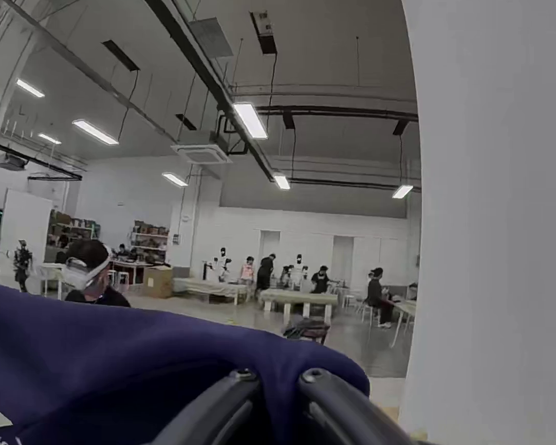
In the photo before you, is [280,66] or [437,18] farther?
[280,66]

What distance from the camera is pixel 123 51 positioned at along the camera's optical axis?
5.096 m

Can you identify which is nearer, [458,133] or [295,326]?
[458,133]

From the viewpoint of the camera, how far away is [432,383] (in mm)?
816

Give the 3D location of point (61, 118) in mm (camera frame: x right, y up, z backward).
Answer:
(-7212, 3476, -7656)

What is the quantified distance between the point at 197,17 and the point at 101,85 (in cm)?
221.1

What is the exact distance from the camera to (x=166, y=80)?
6.287 metres

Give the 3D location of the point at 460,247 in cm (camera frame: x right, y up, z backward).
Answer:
(56.1, -7.7, -78.7)

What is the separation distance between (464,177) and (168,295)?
789.8 centimetres

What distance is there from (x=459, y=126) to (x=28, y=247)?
6081 mm

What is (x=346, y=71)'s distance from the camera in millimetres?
5526

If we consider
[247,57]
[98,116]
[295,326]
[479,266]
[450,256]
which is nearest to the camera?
[479,266]

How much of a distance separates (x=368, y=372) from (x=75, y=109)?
998.4 cm

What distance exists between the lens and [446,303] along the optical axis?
839 millimetres

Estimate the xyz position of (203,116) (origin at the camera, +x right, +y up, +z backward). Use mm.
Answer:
(-2181, 3093, -8009)

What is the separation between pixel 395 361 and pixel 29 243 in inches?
253.33

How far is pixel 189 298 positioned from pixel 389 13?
8.157 m

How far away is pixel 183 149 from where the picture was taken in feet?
18.166

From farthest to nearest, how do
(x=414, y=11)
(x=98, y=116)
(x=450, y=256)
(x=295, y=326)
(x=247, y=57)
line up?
(x=98, y=116) > (x=247, y=57) > (x=295, y=326) > (x=414, y=11) > (x=450, y=256)

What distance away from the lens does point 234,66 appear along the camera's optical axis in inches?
225.62

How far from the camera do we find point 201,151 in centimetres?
565.1

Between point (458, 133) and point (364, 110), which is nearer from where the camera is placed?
point (458, 133)

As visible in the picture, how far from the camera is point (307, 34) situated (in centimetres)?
466.1
